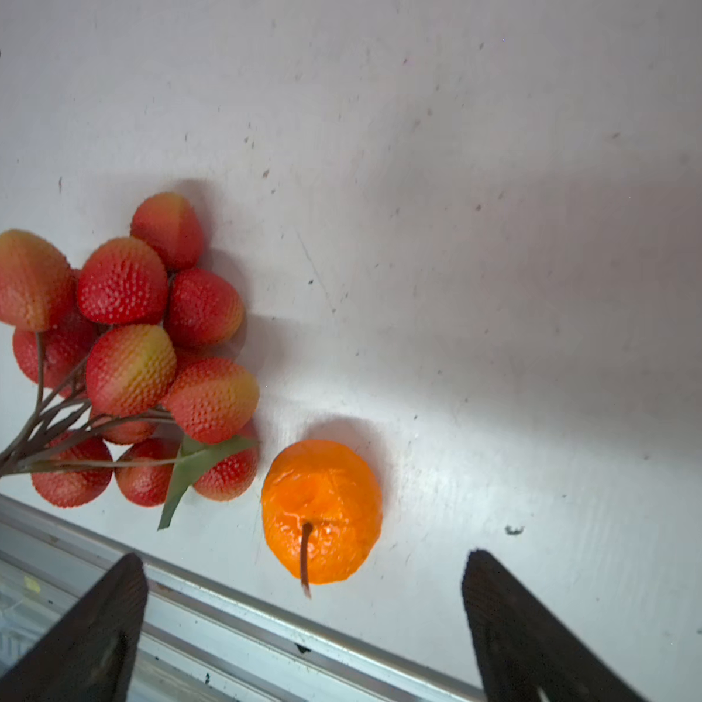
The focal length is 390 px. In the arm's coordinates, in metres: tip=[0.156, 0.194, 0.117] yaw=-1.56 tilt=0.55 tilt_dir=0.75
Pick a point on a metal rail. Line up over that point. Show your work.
Metal rail: pixel (185, 584)
Where the gripper would land: (377, 442)
Offset right in the image ≈ -0.117 m
Offset up in the image ≈ -0.097 m
Image right, in the arm's axes = (cos(yaw), sin(yaw)) = (cos(-1.56), sin(-1.56)) = (0.011, -1.000)
Image up, in the arm's axes = (-sin(yaw), cos(yaw)) = (1.000, 0.011)
Move = offset right × image right + offset up × image up = -0.117 × (0.011, -1.000) + (-0.097) × (1.000, 0.011) = (-0.098, 0.116) m
New position = tip + move = (0.156, 0.194) + (-0.098, 0.116) = (0.058, 0.310) m
Distance to move = √((-0.098)² + 0.116²) = 0.152 m
Lined up already (within 0.02 m)? 0.152 ≥ 0.02, so no
